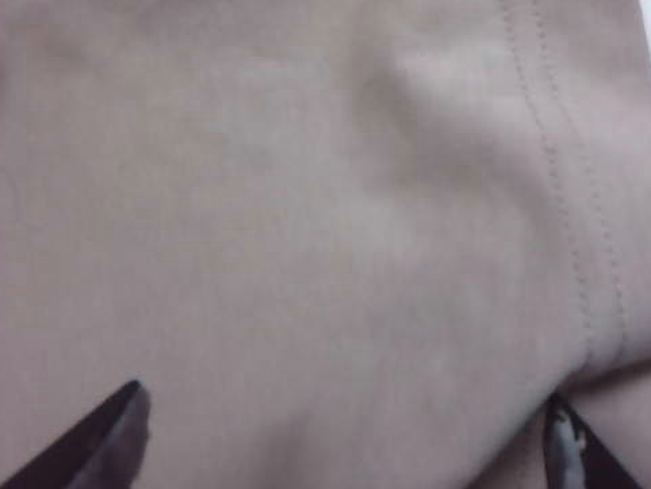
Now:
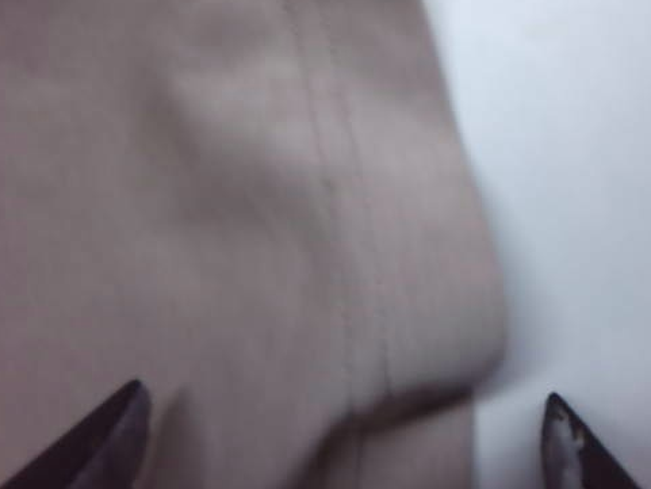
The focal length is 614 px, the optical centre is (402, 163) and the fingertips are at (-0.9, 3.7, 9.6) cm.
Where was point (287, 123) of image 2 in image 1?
[502, 98]
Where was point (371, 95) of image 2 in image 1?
[577, 74]
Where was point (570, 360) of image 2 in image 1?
out of view
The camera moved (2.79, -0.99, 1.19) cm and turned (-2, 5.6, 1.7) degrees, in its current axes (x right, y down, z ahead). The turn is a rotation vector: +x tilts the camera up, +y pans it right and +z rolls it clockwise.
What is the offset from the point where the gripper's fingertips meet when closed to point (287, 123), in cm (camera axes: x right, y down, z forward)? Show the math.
In image 1: (502, 98)
Lens distortion: small
Without the rotation = (502, 98) rotated by (2, -5.6, -1.7) degrees = (439, 75)
Parallax in x = 439 - 287 = 152 px
Pixels from centre = 439 - 402 = 37 px
Depth = (focal length · move right - pixels from centre · move ahead) / parallax = (614 · 2.79 - 37 · 1.19) / 152 = (1713.06 - 44.03) / 152 = 1669.03 / 152 = 11.0 cm
Right of the camera = (x - centre x) · depth / focal length = (287 - 402) · 11.0 / 614 = -2.1 cm
Down from the camera = (y - centre y) · depth / focal length = (123 - 163) · 11.0 / 614 = -0.7 cm
From the fingertips = (right, down, depth) - fingertips = (-2.1, -0.7, 11.0) - (-0.9, 3.7, 9.6) = (-1.2, -4.4, 1.4) cm
Between the fingers? no
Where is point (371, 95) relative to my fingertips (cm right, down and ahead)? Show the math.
In image 1: (577, 74)
Lens distortion: small
Without the rotation = (577, 74) rotated by (2, -5.6, -1.7) degrees = (512, 50)
Parallax in x = 512 - 371 = 141 px
Pixels from centre = 512 - 402 = 110 px
Depth = (focal length · move right - pixels from centre · move ahead) / parallax = (614 · 2.79 - 110 · 1.19) / 141 = (1713.06 - 130.9) / 141 = 1582.16 / 141 = 11.2 cm
Right of the camera = (x - centre x) · depth / focal length = (371 - 402) · 11.2 / 614 = -0.6 cm
Down from the camera = (y - centre y) · depth / focal length = (95 - 163) · 11.2 / 614 = -1.2 cm
From the fingertips = (right, down, depth) - fingertips = (-0.6, -1.2, 11.2) - (-0.9, 3.7, 9.6) = (0.3, -4.9, 1.6) cm
Between the fingers? no
